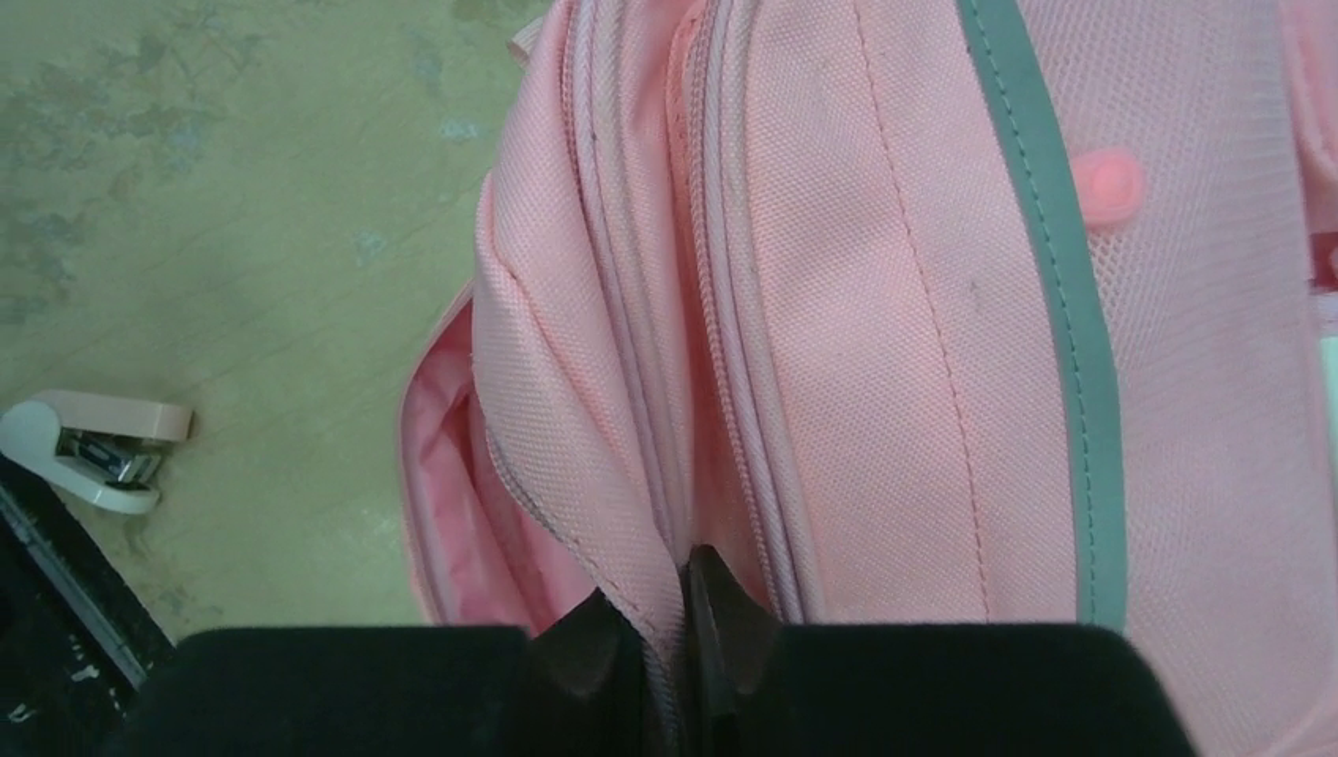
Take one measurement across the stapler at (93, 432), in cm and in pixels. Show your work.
Physical size ≈ 4.4 cm
Opposite edges: (82, 498), (100, 394)
Apparent size = √((100 − 82)² + (498 − 394)²) = 106 px
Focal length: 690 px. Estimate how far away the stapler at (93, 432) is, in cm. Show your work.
Depth = focal length × physical size ÷ apparent size = 690 × 4.4 ÷ 106 = 28.6 cm
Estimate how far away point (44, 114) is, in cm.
33.4
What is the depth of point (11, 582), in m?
0.303
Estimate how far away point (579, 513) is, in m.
0.107
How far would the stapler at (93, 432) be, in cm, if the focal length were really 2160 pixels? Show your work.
Depth = focal length × physical size ÷ apparent size = 2160 × 4.4 ÷ 106 = 89.7 cm
